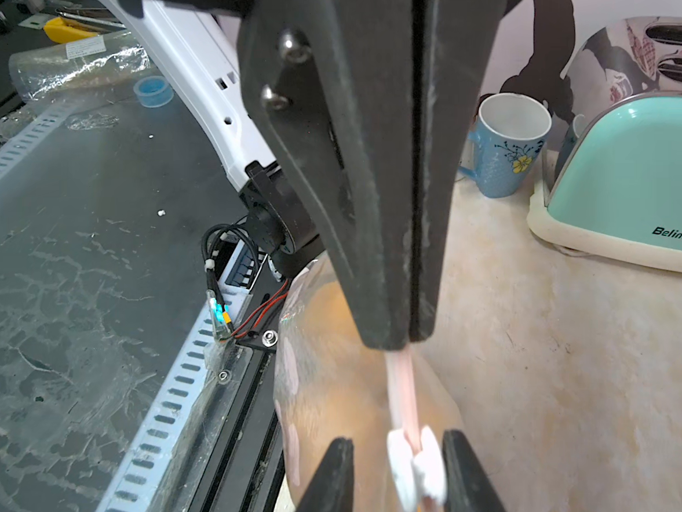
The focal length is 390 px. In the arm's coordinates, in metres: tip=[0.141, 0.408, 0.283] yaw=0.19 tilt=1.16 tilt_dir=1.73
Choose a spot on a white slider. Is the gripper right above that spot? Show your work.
White slider: at (415, 469)
Spot straight below the gripper: (400, 457)
Error right in the image ≈ 0.002 m
Error up in the image ≈ -0.004 m
Image right, in the arm's axes = (cos(yaw), sin(yaw)) = (cos(0.19), sin(0.19)) = (0.982, 0.189)
Image up, in the arm's axes = (-sin(yaw), cos(yaw)) = (-0.189, 0.982)
Move = error right · image right + error up · image up = 0.002 · (0.982, 0.189) + (-0.004) · (-0.189, 0.982) = (0.003, -0.004) m
New position = tip + move = (0.141, 0.408) + (0.003, -0.004) = (0.144, 0.404) m
Distance to move = √(0.003² + (-0.004)²) = 0.005 m
Lined up (within 0.02 m)? 0.005 < 0.02, so yes
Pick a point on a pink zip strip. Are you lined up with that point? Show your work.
Pink zip strip: at (403, 388)
Spot straight below the gripper: (400, 457)
Error right in the image ≈ -0.001 m
Error up in the image ≈ 0.010 m
Image right, in the arm's axes = (cos(yaw), sin(yaw)) = (cos(0.19), sin(0.19)) = (0.982, 0.189)
Image up, in the arm's axes = (-sin(yaw), cos(yaw)) = (-0.189, 0.982)
Move = error right · image right + error up · image up = -0.001 · (0.982, 0.189) + 0.010 · (-0.189, 0.982) = (-0.003, 0.010) m
New position = tip + move = (0.141, 0.408) + (-0.003, 0.010) = (0.138, 0.418) m
Distance to move = √((-0.003)² + 0.010²) = 0.010 m
Lined up (within 0.02 m)? 0.010 < 0.02, so yes
